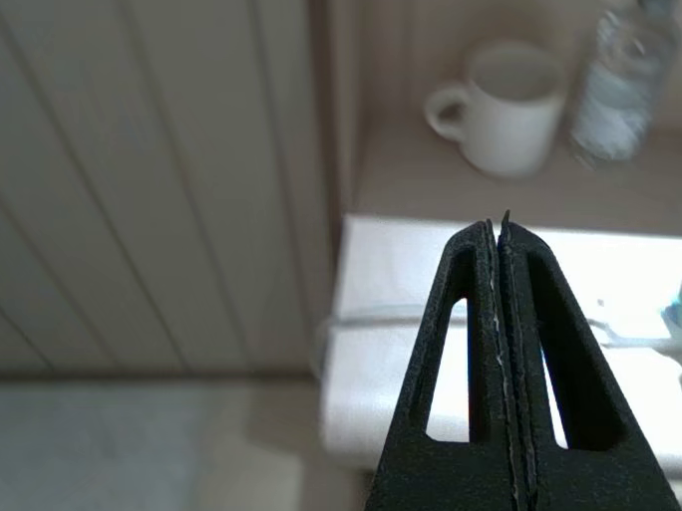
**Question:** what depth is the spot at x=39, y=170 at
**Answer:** Around 92.8 cm

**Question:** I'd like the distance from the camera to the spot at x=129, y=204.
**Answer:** Around 96.5 cm

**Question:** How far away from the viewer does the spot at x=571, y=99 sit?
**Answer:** Around 66.5 cm

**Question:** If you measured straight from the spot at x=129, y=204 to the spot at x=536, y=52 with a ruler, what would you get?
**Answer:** Around 60.8 cm

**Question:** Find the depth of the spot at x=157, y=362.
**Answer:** Around 134.0 cm

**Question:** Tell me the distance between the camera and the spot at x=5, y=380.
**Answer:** Around 144.4 cm

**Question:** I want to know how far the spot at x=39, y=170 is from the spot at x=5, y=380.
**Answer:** Around 69.6 cm

